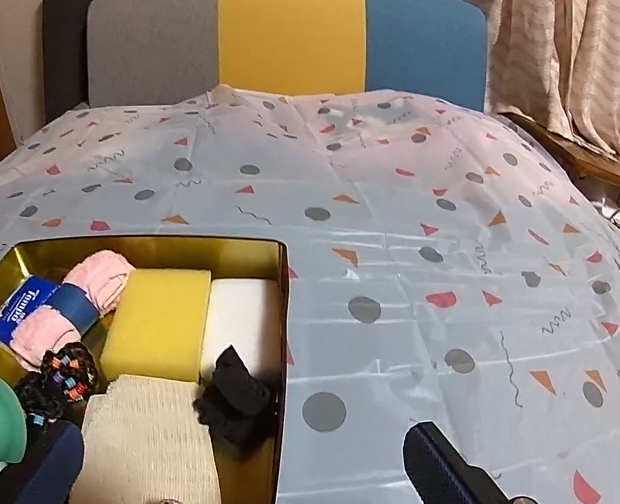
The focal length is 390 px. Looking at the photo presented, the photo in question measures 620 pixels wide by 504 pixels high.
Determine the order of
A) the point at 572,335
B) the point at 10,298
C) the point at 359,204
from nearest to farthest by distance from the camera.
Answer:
the point at 10,298 < the point at 572,335 < the point at 359,204

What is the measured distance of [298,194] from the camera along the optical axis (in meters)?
0.508

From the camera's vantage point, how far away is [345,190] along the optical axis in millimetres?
530

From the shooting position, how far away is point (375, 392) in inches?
10.83

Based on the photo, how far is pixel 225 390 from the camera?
0.669ft

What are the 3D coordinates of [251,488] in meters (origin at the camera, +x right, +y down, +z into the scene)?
(-0.032, 0.144, 0.203)

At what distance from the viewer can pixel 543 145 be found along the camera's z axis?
0.977 metres

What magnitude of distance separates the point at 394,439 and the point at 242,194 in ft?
1.169

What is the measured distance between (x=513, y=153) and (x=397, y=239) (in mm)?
417

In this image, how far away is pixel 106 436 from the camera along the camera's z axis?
0.187 metres

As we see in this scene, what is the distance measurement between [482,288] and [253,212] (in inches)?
10.95

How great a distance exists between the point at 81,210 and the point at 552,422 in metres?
0.579

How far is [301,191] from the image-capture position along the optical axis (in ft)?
1.682

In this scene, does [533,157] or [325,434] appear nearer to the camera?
[325,434]

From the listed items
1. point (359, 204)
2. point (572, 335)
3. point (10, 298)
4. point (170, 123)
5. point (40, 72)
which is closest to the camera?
point (10, 298)

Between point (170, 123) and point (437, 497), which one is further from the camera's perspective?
point (170, 123)

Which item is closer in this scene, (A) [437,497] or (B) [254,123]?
(A) [437,497]

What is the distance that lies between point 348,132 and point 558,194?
17.29 inches

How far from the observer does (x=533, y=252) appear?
0.473m

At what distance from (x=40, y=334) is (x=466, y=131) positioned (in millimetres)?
751

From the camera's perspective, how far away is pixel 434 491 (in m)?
0.083

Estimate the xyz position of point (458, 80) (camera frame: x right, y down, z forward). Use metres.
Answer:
(0.441, -0.500, 0.980)

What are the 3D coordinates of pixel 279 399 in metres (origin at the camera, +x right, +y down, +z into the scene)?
(-0.016, 0.082, 0.205)
